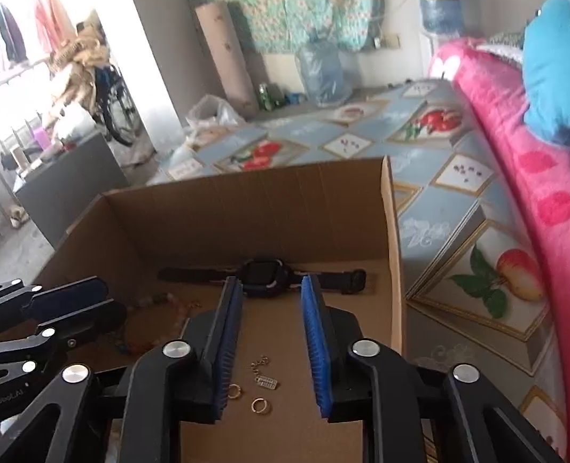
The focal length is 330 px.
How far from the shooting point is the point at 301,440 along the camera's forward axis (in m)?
0.205

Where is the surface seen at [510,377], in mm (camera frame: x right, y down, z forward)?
(159, 106, 175)

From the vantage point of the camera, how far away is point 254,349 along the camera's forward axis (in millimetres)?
275

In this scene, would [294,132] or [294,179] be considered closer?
[294,179]

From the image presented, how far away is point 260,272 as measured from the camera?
32.6 centimetres

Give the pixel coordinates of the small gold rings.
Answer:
(259,405)

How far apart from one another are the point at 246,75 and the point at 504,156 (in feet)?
6.260

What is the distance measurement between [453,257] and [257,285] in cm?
18.7

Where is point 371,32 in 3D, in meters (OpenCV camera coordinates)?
(0.538, -1.198, 1.691)

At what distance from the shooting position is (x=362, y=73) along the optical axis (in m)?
1.904

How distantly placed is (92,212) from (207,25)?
1.871 metres

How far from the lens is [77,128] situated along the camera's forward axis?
1.460 m

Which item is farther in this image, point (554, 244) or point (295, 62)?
point (295, 62)

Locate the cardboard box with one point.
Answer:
(393,263)

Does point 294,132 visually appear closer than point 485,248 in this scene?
No

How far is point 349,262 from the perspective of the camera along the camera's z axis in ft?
1.070

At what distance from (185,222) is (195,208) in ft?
0.087

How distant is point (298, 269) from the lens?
1.101 ft

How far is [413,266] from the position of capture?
0.954 ft
